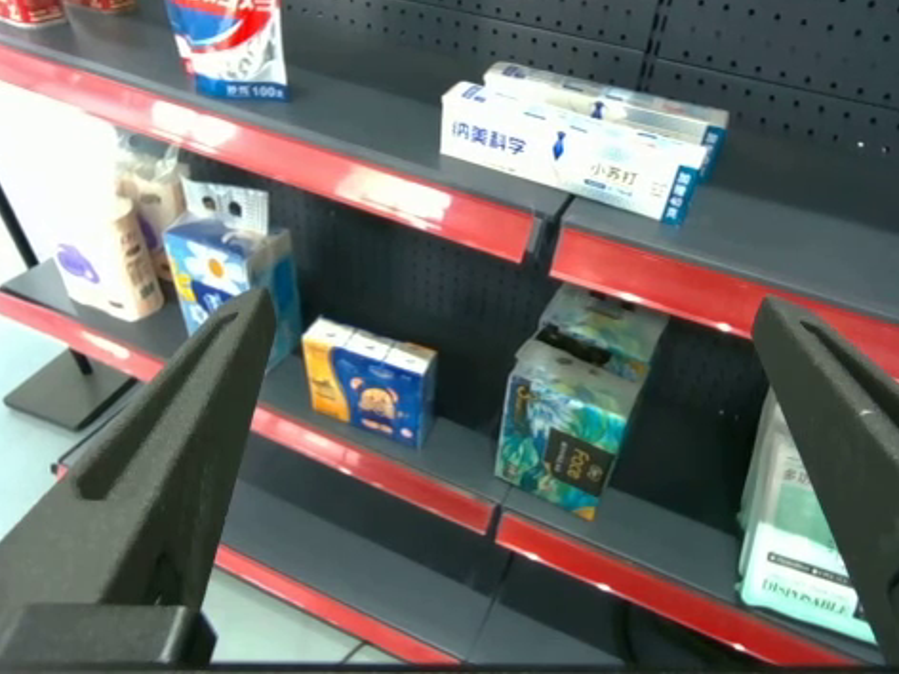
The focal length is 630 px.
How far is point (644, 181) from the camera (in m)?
0.50
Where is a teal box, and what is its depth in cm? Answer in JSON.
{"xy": [225, 261], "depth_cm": 76.8}
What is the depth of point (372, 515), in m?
1.14
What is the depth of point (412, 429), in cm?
78.5
